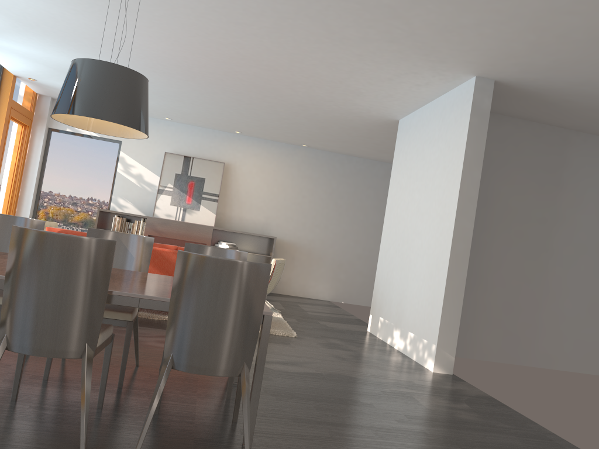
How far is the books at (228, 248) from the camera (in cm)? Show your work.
Opposite edges: (214, 246), (237, 247)
Real size ≈ 46.1 cm
Apparent size = sqrt((237 - 214)^2 + (247 - 246)^2) = 23 px
Focal length ≈ 520 px
Depth = focal length * real size / apparent size = 520 * 46.1 / 23 = 1042.3 cm
